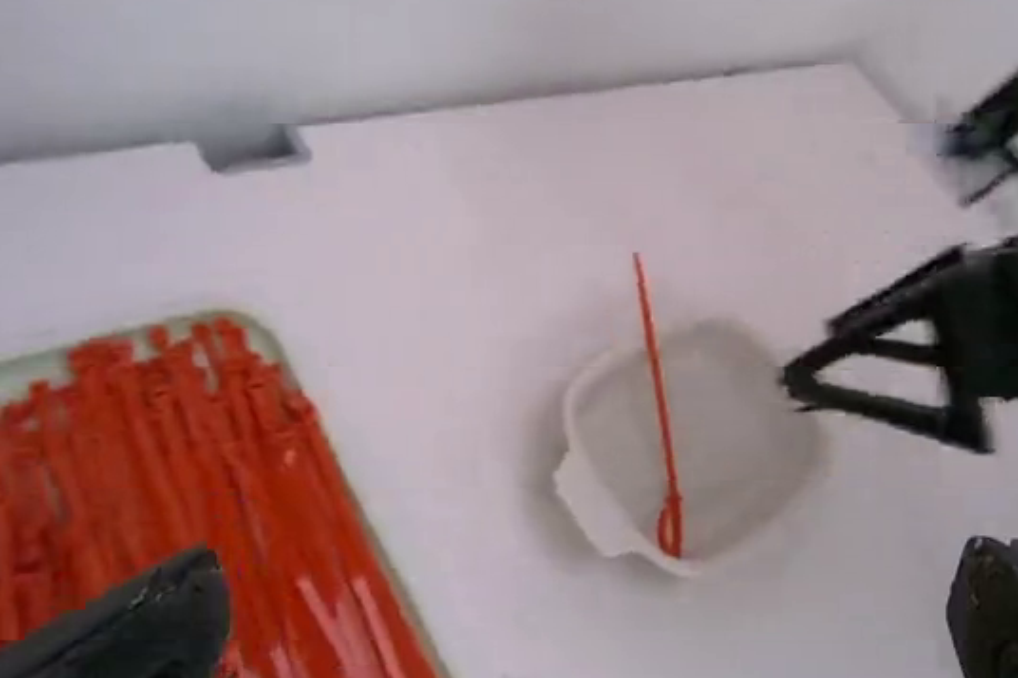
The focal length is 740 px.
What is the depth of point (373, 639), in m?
0.344
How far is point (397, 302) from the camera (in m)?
0.467
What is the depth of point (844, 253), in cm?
71.6
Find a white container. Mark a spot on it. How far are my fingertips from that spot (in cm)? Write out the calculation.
Where the fingertips would meet: pixel (591, 582), depth ≈ 9.5 cm
White container: pixel (751, 456), depth ≈ 51.5 cm
Ahead = object depth − fingertip depth = 51.5 − 9.5 = 42.0 cm
Right of the fingertips ≈ 11.3 cm
Down from the fingertips ≈ 6.5 cm
Total distance = √(ahead² + right² + down²) = √(42.0² + 11.3² + 6.5²) = 44.0 cm
